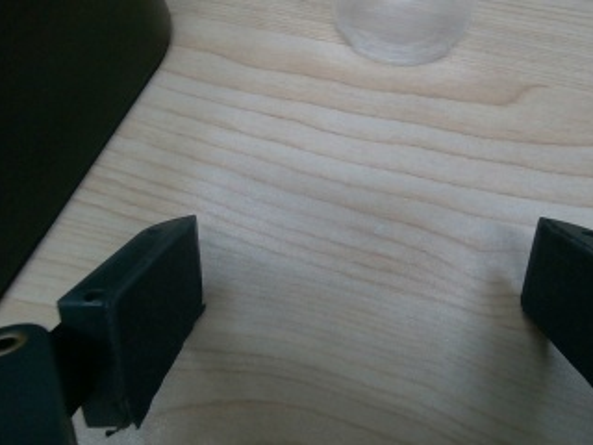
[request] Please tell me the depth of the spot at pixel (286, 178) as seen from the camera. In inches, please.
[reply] The camera is 4.7in from the spot at pixel (286, 178).
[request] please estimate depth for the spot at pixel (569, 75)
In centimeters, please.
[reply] Roughly 13.0cm.
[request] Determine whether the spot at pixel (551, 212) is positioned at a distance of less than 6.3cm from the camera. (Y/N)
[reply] N
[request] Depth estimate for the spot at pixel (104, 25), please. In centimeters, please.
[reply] About 11.5cm from the camera.
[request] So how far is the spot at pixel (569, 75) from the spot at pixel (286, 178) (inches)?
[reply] Estimated: 4.1in.
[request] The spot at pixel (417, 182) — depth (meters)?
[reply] About 0.115m from the camera.
